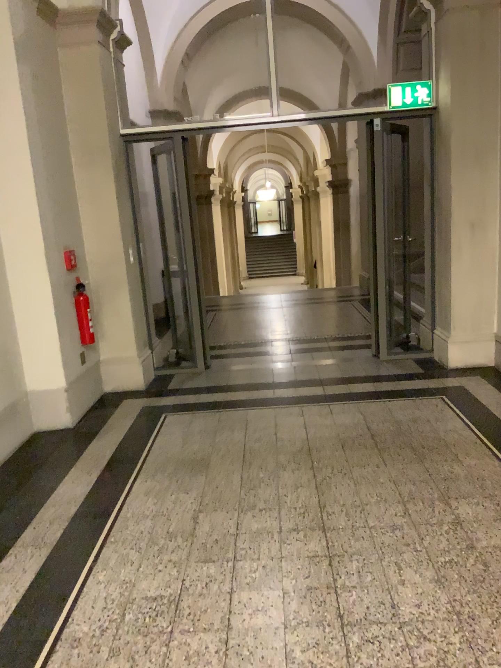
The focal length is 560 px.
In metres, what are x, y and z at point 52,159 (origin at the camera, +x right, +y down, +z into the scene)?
(-1.44, -1.22, 4.07)

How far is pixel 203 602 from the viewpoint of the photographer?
2.10m

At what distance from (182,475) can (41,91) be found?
287 centimetres

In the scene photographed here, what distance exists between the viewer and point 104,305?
15.5ft

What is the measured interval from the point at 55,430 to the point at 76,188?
1.89 meters

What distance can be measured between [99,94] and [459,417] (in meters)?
3.61

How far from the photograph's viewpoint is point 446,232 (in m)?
4.59

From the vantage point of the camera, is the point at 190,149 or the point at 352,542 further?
the point at 190,149

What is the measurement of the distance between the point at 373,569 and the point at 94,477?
171 centimetres

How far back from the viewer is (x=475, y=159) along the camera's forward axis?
4.33 meters

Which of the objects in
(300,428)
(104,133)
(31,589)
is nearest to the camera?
(31,589)

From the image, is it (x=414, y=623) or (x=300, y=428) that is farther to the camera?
(x=300, y=428)

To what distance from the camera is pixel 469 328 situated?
4605 millimetres

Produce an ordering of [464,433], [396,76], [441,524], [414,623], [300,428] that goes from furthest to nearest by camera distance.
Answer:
[396,76]
[300,428]
[464,433]
[441,524]
[414,623]

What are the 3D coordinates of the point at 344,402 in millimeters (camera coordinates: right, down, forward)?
(703, 556, 4125)

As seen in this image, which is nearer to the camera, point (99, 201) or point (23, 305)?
point (23, 305)

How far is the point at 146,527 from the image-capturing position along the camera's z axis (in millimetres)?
2643

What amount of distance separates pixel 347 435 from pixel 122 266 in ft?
7.75

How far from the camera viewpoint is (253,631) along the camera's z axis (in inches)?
76.5

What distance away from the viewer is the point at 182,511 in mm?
2758

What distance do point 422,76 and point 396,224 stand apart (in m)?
1.22

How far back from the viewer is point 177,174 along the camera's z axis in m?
4.90

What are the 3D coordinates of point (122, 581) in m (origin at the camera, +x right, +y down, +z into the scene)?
(-0.51, 1.03, 2.25)
